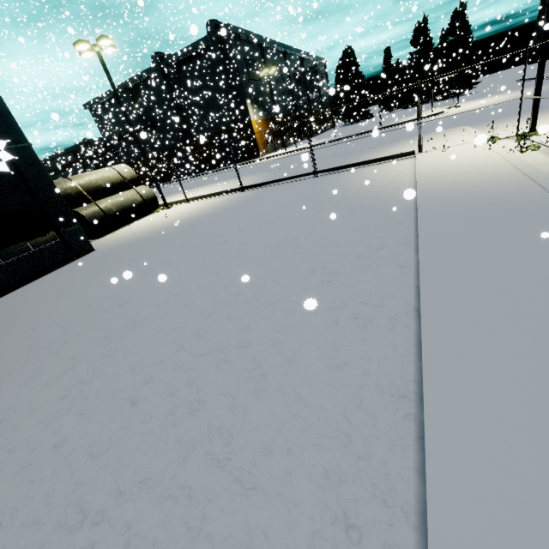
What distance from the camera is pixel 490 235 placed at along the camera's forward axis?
16.3 ft

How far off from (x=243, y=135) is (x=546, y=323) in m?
44.2

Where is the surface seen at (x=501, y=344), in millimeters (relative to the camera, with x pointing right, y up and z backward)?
(2455, -757, -2971)

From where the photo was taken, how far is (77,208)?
16.3 m

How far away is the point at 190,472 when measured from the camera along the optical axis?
2.79 meters

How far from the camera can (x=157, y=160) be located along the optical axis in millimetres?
48906

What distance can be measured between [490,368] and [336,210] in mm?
7090

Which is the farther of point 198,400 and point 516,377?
point 198,400

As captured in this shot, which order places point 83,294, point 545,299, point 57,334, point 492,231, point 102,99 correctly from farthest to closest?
point 102,99, point 83,294, point 57,334, point 492,231, point 545,299

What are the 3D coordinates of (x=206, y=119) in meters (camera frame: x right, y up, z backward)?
(-10.43, 23.69, -42.00)

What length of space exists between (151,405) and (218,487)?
5.31 ft

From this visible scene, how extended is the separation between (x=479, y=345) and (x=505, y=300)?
0.94 metres

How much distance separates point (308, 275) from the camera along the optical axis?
5.74 m

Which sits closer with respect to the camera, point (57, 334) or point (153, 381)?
point (153, 381)

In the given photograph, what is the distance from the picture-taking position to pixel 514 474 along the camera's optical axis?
2008mm

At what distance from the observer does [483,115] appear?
66.8 feet

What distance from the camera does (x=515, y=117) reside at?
52.7 feet

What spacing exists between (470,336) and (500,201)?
4699 mm

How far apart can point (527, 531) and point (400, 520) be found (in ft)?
2.51

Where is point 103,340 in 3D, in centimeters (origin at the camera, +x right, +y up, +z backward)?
(-353, -135, -566)

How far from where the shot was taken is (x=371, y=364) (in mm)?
3373

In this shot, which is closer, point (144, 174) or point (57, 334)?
point (57, 334)

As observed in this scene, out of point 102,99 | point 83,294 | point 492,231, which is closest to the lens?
point 492,231
